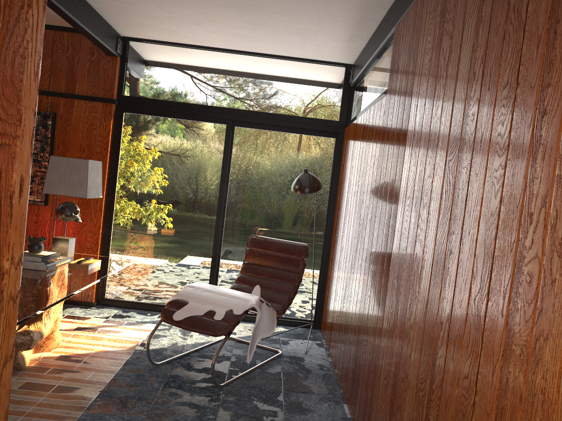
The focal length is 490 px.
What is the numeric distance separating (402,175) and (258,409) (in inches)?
63.8

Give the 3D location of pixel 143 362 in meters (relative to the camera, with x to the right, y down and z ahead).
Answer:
(-0.96, 1.07, 3.40)

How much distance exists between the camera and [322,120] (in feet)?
15.3

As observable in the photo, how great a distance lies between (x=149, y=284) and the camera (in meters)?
4.71

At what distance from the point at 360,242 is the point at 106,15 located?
279 cm

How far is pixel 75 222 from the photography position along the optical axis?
15.1ft

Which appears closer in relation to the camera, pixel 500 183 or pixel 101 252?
pixel 500 183

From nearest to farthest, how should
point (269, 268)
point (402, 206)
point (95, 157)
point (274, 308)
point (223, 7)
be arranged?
point (402, 206) → point (223, 7) → point (274, 308) → point (269, 268) → point (95, 157)

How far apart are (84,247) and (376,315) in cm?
311

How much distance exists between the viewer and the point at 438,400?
161cm

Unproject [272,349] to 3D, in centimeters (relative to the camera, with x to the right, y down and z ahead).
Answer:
(-7, 113, 395)

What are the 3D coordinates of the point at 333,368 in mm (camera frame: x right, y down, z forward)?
(406, 1209, 3729)

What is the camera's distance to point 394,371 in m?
2.14

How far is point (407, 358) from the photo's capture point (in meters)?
1.98

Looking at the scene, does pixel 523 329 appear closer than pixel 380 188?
Yes

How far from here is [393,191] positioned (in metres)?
2.53

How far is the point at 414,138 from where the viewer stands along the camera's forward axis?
2.26 metres

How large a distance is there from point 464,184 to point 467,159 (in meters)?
0.08

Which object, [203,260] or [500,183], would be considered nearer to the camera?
[500,183]

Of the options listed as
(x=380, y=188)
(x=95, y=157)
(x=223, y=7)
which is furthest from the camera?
(x=95, y=157)

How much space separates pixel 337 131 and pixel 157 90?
69.5 inches

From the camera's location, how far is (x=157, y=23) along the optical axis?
4.07m

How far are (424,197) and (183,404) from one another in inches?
73.4
